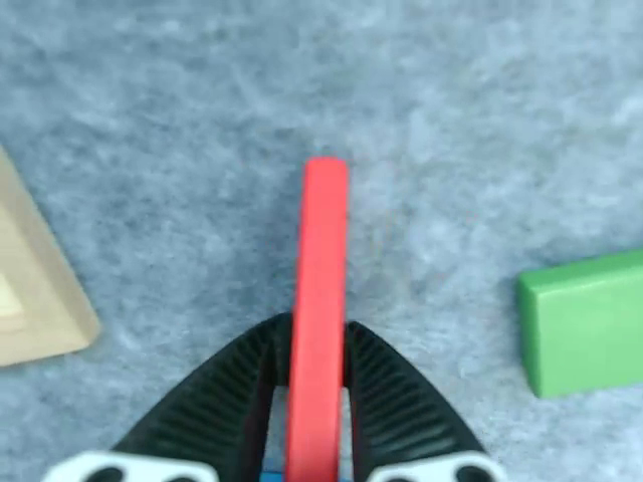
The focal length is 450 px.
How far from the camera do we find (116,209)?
9.3 centimetres

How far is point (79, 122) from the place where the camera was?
84 millimetres

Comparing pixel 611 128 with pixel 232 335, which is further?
pixel 232 335

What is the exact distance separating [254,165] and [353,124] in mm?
21

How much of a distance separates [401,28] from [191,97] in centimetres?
3.8

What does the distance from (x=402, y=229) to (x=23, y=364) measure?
9.9cm

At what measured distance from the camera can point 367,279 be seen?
100 mm

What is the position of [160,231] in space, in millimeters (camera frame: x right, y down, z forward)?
(-36, -2, 95)

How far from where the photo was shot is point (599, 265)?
0.09 m

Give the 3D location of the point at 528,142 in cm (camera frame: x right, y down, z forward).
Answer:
(3.7, -1.9, 8.5)

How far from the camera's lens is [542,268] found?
9.9 centimetres

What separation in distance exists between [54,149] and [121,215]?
17mm

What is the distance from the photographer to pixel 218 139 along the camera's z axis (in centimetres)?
8.5

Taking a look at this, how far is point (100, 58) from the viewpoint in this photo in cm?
7.9

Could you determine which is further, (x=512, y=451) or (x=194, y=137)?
(x=512, y=451)

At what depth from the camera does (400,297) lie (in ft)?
0.34

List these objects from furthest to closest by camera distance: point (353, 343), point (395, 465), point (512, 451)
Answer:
point (512, 451) > point (353, 343) > point (395, 465)

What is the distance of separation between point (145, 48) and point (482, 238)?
7.3 cm

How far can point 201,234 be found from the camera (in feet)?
0.31

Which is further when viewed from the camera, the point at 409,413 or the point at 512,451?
the point at 512,451

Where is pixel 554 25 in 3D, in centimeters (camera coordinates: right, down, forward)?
(3.7, -3.6, 7.5)

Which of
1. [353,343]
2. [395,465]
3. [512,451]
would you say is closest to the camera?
[395,465]

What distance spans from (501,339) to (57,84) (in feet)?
0.35
